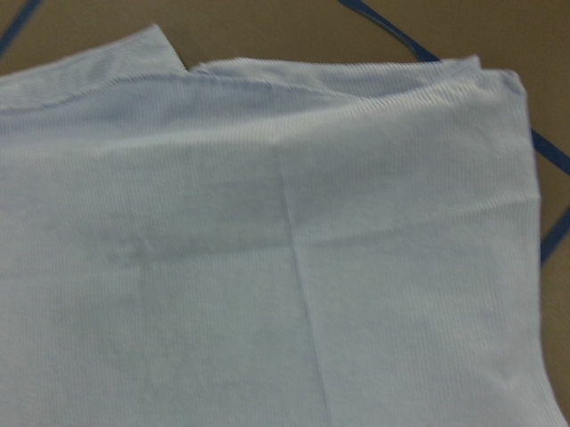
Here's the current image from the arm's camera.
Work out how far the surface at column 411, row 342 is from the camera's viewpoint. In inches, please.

~10.3 in

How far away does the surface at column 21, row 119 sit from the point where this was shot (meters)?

~0.294 m

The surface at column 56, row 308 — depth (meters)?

~0.291 m

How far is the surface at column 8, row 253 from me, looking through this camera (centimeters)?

~29.4 cm

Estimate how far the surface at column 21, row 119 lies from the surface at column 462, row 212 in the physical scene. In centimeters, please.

~31.2 cm

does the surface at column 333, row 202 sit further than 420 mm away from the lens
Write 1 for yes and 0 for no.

0

